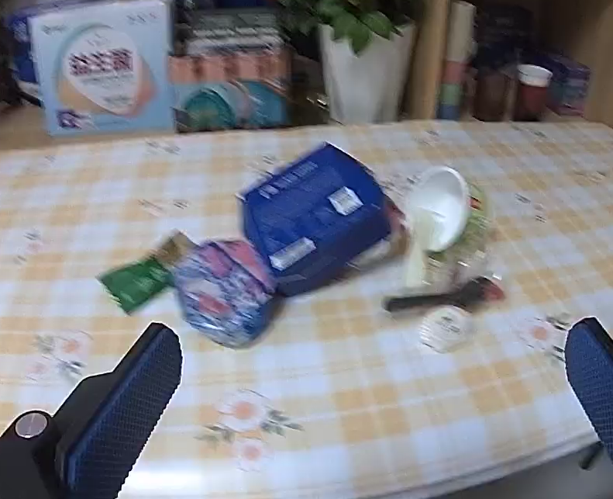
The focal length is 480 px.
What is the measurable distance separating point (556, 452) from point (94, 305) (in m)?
0.433

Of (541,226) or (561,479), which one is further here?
(561,479)

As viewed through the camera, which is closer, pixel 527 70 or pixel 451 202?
pixel 451 202

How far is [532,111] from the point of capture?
2.779 feet

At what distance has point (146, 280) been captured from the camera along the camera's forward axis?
45.2 centimetres

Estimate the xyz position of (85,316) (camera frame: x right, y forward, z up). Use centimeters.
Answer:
(-21.5, 42.8, -6.9)

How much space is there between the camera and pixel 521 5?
97.1cm

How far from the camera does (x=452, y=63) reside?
772 millimetres

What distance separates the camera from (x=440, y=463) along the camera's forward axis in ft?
1.038

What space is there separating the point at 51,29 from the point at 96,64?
0.114 metres

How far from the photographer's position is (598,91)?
845mm

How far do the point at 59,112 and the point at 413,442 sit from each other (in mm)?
831

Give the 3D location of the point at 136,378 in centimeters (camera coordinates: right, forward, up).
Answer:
(-3.6, 9.4, -2.8)

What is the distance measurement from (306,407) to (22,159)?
2.099 ft

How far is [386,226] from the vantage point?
428 millimetres

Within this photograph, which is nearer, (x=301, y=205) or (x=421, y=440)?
(x=421, y=440)

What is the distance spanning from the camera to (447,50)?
75.8 cm

